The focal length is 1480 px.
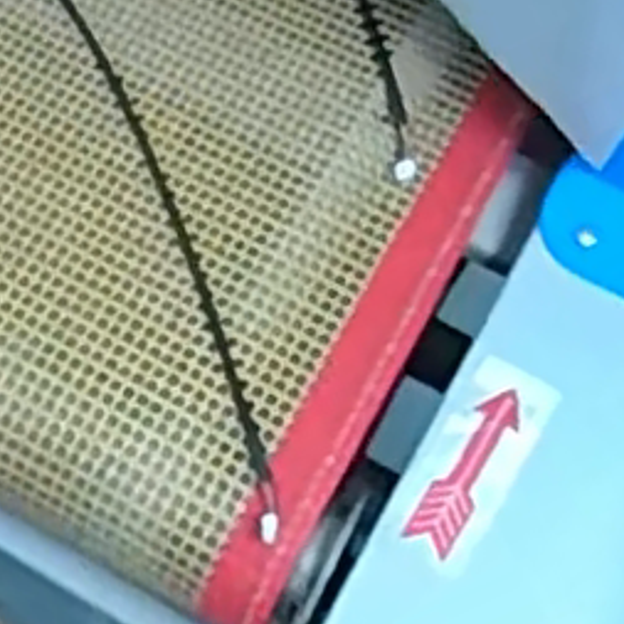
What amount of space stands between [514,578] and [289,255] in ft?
0.417

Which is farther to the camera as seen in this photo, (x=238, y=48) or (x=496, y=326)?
(x=238, y=48)

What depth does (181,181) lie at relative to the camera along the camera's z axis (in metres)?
0.505

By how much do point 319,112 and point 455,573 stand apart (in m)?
0.169

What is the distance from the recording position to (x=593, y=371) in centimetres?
47.2

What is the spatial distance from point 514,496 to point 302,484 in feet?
0.206

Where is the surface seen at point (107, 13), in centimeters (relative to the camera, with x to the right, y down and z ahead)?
(-7.4, -10.9, 53.0)

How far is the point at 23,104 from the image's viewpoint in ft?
1.692

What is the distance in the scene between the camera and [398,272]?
0.489m

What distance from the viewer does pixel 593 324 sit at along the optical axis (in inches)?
18.83

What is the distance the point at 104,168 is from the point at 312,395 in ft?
0.361

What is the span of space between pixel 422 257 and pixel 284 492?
93 millimetres

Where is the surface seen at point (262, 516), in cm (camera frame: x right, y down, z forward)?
(-1.5, 6.0, 44.3)

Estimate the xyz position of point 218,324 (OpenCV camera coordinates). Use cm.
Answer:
(-3.1, 0.4, 48.3)

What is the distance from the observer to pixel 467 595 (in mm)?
439

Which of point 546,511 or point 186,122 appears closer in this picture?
point 546,511

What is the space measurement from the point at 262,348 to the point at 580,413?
0.100 m

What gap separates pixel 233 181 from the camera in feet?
1.664

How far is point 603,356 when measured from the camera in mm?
475

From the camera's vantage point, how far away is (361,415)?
1.542 ft
